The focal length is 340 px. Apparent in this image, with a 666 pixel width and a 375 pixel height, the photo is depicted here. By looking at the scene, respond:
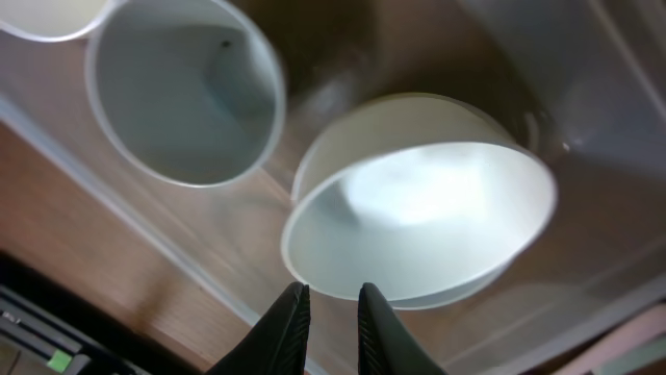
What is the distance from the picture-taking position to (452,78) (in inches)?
7.88

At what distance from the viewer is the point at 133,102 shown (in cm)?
14.8

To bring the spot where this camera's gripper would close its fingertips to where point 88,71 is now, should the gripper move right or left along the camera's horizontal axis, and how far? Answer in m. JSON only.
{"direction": "left", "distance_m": 0.090}

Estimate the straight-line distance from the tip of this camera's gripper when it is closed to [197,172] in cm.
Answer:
9.2

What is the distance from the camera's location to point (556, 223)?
229 millimetres

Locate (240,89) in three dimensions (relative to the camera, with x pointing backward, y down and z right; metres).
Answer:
(-0.212, -0.061, -0.056)

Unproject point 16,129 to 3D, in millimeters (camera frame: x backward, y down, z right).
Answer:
(-238, -40, -224)

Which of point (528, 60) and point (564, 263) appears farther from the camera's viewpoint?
point (564, 263)

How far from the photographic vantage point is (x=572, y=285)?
24.5 centimetres

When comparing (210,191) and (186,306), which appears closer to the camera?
(210,191)

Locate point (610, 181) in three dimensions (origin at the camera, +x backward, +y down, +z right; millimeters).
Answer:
(-215, -3, 181)

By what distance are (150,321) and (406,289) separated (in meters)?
0.23

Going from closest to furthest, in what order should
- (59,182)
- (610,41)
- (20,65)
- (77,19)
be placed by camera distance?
1. (77,19)
2. (610,41)
3. (20,65)
4. (59,182)

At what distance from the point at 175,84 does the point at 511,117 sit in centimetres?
19.6

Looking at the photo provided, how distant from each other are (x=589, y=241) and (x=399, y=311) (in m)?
0.14

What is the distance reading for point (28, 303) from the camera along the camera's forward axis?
0.902 feet

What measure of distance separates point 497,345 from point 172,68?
30.5cm

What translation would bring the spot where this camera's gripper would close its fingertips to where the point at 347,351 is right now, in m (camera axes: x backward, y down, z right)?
(-0.193, 0.107, 0.015)

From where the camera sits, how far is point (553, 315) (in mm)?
255

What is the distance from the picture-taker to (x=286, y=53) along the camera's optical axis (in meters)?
0.20

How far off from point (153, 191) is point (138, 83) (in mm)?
116

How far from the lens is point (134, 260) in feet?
0.89

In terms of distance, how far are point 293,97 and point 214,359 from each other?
0.807 feet

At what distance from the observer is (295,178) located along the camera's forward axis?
23.2cm

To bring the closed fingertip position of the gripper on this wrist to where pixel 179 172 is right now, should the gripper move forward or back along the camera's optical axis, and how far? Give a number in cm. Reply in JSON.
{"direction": "forward", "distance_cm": 5.3}

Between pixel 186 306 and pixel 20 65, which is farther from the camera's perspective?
pixel 186 306

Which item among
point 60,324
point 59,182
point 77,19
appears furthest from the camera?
point 60,324
